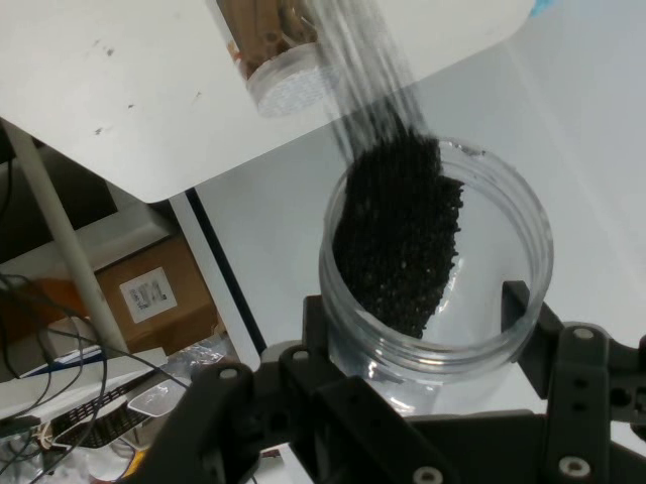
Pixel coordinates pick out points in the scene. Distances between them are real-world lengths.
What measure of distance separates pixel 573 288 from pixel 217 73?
81.6 cm

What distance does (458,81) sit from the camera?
1171 mm

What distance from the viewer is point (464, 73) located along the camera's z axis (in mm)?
1171

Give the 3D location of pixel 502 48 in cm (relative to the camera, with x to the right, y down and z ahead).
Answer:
(33.5, -36.4, 115.9)

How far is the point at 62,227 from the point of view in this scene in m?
1.189

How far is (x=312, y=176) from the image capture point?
1201mm

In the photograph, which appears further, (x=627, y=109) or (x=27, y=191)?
(x=27, y=191)

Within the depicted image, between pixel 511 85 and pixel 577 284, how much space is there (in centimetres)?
39.3

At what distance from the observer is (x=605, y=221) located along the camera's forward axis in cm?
112.9

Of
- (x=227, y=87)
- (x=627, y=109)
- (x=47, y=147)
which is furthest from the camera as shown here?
(x=47, y=147)

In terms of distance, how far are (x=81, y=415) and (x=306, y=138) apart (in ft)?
3.060

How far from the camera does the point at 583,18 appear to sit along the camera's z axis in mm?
1078

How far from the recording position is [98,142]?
24.84 inches

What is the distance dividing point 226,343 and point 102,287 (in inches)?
12.36

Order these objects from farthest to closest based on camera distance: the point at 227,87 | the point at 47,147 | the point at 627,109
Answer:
the point at 47,147 > the point at 627,109 > the point at 227,87

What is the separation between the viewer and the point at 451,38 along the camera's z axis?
0.797 meters

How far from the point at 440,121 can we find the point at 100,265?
795 mm

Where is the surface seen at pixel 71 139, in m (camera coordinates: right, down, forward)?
(-0.246, -0.100, 0.600)

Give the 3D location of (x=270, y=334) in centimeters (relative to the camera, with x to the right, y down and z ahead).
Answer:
(-10.7, 18.3, 120.6)

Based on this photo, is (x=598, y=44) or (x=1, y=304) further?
(x=1, y=304)

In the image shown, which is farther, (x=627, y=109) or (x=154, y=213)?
(x=154, y=213)

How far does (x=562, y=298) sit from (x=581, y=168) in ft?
0.799

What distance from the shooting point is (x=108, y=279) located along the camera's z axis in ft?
4.600
